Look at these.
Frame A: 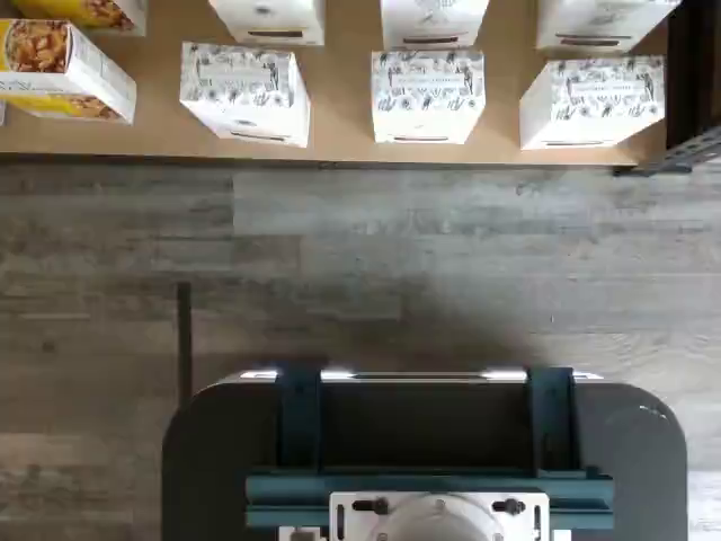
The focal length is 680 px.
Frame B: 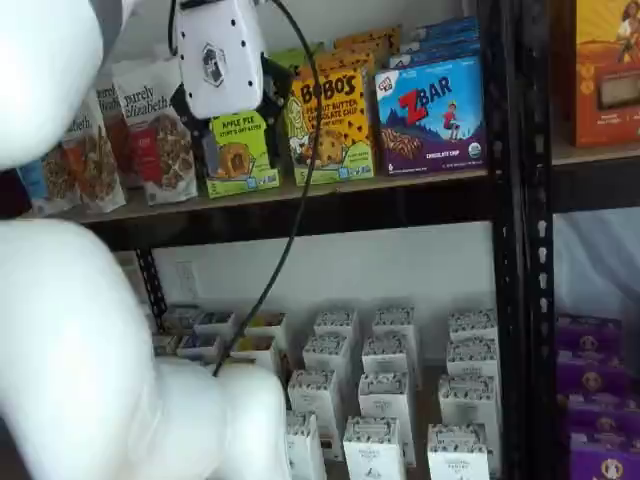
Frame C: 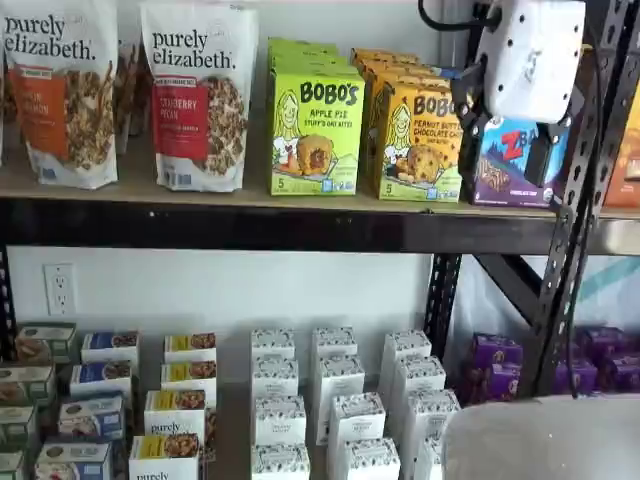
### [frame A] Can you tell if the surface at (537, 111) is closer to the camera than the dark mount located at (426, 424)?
no

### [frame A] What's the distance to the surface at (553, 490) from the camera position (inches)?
23.7

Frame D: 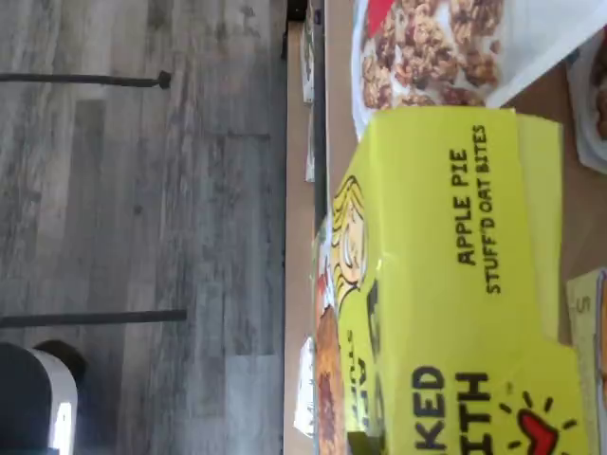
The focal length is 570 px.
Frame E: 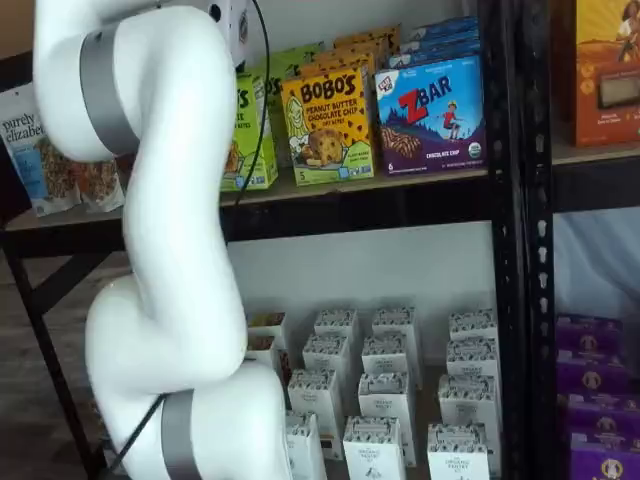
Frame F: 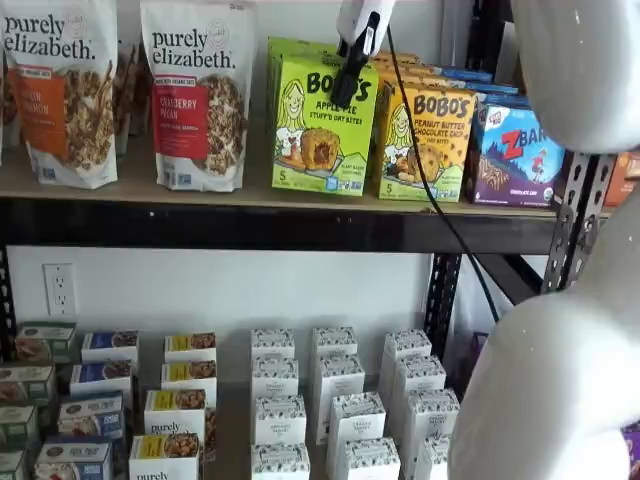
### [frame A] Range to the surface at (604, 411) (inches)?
25.1

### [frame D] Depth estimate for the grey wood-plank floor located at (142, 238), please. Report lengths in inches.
40.6

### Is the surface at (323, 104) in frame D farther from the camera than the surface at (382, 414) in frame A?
no

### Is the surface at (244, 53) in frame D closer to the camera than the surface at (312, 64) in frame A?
no

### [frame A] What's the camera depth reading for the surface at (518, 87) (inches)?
35.7

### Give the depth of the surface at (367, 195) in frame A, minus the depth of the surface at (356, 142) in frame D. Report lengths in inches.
25.8

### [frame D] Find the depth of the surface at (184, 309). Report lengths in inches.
39.4

